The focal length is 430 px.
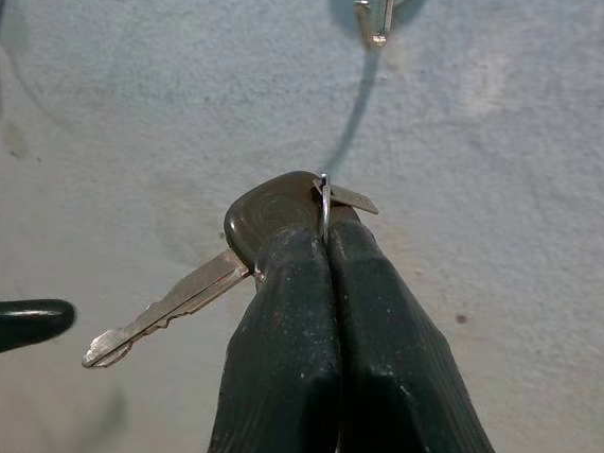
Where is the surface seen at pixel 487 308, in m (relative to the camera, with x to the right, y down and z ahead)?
(0.073, 0.032, 0.170)

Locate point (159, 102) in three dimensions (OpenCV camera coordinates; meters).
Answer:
(-0.070, -0.060, 0.209)

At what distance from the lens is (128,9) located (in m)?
0.194

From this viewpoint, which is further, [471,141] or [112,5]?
[112,5]

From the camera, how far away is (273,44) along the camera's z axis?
0.165 metres

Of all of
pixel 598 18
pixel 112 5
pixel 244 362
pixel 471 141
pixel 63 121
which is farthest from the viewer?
pixel 63 121

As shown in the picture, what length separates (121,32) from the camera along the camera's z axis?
20.2 cm

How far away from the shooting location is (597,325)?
151mm

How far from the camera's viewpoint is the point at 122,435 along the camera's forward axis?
16.14 inches

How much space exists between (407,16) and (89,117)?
184 millimetres

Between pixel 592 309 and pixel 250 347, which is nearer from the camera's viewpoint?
pixel 250 347

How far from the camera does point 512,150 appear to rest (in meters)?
0.142

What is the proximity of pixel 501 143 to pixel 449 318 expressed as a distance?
0.252 feet

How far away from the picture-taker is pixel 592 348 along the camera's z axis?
156mm

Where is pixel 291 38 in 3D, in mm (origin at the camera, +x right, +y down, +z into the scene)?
(-4, -70, 161)

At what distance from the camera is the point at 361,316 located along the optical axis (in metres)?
0.066

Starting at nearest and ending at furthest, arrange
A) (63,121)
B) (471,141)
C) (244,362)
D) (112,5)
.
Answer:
1. (244,362)
2. (471,141)
3. (112,5)
4. (63,121)

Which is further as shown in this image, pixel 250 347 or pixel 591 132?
pixel 591 132

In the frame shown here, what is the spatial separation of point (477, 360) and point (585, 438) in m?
0.049

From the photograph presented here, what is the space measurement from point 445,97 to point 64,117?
217 mm

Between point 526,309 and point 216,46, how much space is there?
0.530ft

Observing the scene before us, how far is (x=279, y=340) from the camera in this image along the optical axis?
0.200ft

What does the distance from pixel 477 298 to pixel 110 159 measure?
8.09 inches
